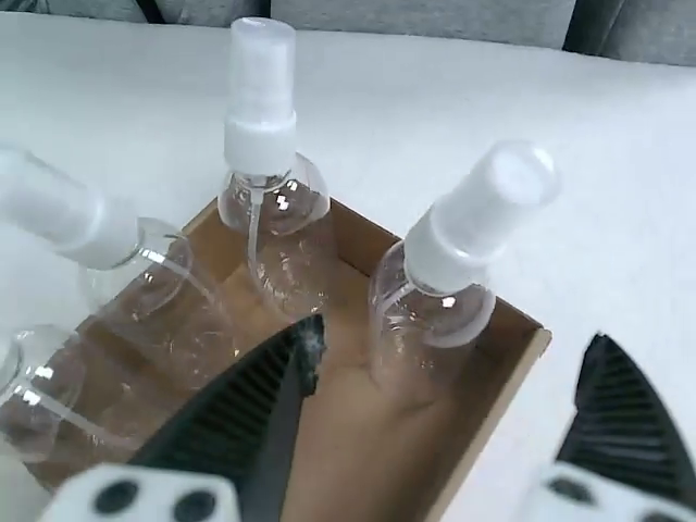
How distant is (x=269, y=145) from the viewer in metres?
0.154

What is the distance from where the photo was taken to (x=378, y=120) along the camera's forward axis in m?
0.312

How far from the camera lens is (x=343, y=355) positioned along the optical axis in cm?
23.9

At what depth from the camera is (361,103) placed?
32.0 centimetres

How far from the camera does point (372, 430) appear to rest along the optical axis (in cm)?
22.3

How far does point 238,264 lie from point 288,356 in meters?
0.157

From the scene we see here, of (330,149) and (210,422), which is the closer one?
(210,422)

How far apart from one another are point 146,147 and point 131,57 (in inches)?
3.42

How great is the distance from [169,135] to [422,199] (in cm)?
16.4

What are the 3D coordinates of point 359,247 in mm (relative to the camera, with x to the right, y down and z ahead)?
(1, -7, 242)

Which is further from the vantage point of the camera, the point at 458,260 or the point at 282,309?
the point at 282,309

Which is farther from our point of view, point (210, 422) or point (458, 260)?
point (458, 260)

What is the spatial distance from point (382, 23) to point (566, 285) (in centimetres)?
22.2

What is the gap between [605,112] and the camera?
31.1 cm

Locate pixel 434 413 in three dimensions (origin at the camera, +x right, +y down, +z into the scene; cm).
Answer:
(3.6, 7.1, 22.7)

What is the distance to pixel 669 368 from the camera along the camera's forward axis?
9.25 inches

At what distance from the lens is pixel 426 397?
22.0 cm
